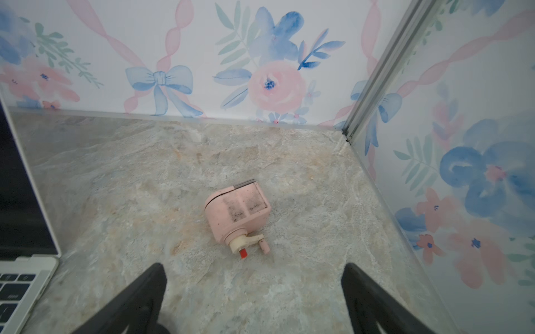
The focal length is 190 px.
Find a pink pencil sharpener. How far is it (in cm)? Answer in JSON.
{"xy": [236, 206], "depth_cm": 27.3}
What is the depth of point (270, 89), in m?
0.462
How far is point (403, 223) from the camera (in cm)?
38.3
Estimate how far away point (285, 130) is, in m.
0.503
